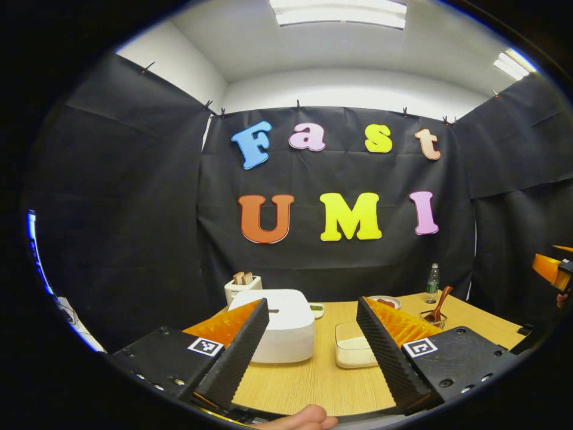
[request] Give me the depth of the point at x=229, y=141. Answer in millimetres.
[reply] 1182mm.
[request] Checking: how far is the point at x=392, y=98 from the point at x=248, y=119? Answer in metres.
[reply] 1.181m.
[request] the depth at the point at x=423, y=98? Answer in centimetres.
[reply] 107.9cm.
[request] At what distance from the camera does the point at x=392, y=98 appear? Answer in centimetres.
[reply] 112.2cm.
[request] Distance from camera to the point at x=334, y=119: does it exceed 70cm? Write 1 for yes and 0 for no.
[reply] 1
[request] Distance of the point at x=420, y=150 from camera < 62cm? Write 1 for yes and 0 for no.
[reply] 0
